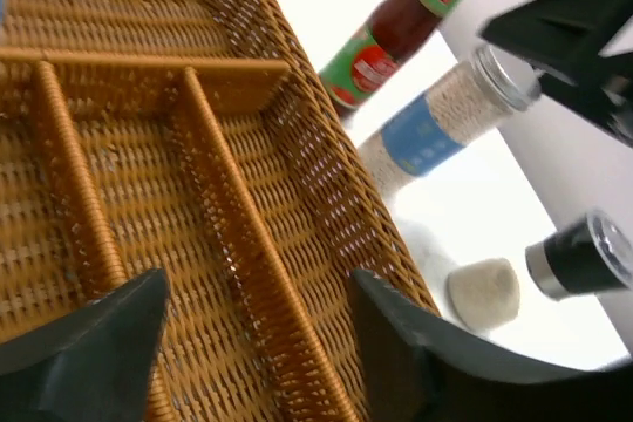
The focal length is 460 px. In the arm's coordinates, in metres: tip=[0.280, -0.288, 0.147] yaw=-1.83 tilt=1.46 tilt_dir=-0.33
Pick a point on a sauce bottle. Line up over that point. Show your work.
Sauce bottle: pixel (394, 32)
Going straight down, the gripper lands at: (141, 367)
Gap right in the image ≈ 0.134 m
Gap up in the image ≈ 0.260 m
Image right, in the arm's axes = (cos(yaw), sin(yaw)) = (cos(-1.83), sin(-1.83)) = (-0.256, -0.967)
Image up, in the arm's axes = (-sin(yaw), cos(yaw)) = (0.967, -0.256)
Move = gap right · image right + gap up · image up = 0.134 · (-0.256, -0.967) + 0.260 · (0.967, -0.256) = (0.217, -0.196) m
Target = tip + move = (0.280, -0.288) + (0.217, -0.196) = (0.497, -0.484) m
Distance to move = √(0.217² + (-0.196)²) = 0.292 m
Lined up before moving (within 0.02 m)? 0.292 ≥ 0.02, so no
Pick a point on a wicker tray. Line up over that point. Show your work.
Wicker tray: pixel (108, 164)
Going straight down, the gripper lands at: (141, 367)
Gap right in the image ≈ -0.039 m
Gap up in the image ≈ 0.117 m
Image right, in the arm's axes = (cos(yaw), sin(yaw)) = (cos(-1.83), sin(-1.83)) = (-0.256, -0.967)
Image up, in the arm's axes = (-sin(yaw), cos(yaw)) = (0.967, -0.256)
Move = gap right · image right + gap up · image up = -0.039 · (-0.256, -0.967) + 0.117 · (0.967, -0.256) = (0.123, 0.008) m
Target = tip + move = (0.280, -0.288) + (0.123, 0.008) = (0.403, -0.280) m
Distance to move = √(0.123² + 0.008²) = 0.123 m
Lined up before moving (within 0.02 m)? 0.123 ≥ 0.02, so no
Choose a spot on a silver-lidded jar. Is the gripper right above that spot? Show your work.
Silver-lidded jar: pixel (587, 257)
Going straight down, the gripper lands at: (141, 367)
Gap right in the image ≈ 0.276 m
Gap up in the image ≈ 0.090 m
Image right, in the arm's axes = (cos(yaw), sin(yaw)) = (cos(-1.83), sin(-1.83)) = (-0.256, -0.967)
Image up, in the arm's axes = (-sin(yaw), cos(yaw)) = (0.967, -0.256)
Move = gap right · image right + gap up · image up = 0.276 · (-0.256, -0.967) + 0.090 · (0.967, -0.256) = (0.016, -0.290) m
Target = tip + move = (0.280, -0.288) + (0.016, -0.290) = (0.296, -0.578) m
Distance to move = √(0.016² + (-0.290)²) = 0.290 m
Lined up (within 0.02 m)? 0.290 ≥ 0.02, so no
